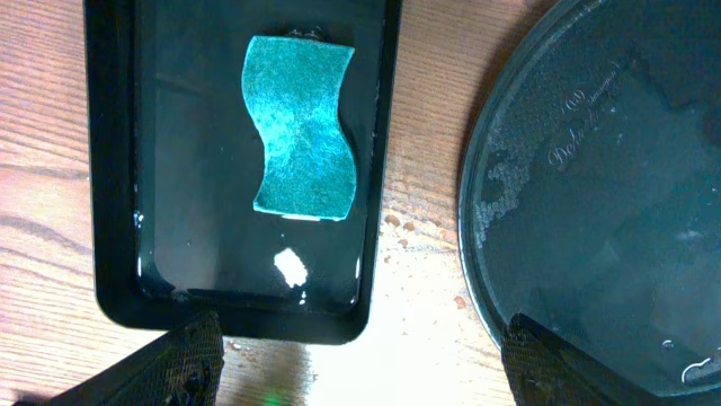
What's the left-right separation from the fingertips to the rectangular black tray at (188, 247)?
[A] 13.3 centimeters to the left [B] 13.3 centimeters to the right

[A]

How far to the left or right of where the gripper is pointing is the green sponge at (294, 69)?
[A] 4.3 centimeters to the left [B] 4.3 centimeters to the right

[A]

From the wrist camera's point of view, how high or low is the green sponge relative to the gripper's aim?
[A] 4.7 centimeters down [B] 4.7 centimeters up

[B]

